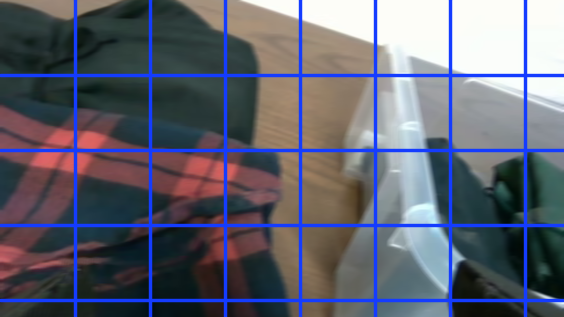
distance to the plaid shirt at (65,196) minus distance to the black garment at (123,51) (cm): -10.6
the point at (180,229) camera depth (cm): 20.4
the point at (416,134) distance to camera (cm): 18.2
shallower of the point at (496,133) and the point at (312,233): point at (312,233)
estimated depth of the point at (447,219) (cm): 26.7
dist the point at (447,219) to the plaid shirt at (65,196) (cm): 24.4
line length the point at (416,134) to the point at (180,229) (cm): 13.2
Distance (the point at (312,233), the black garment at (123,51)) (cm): 21.6
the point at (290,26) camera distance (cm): 56.2
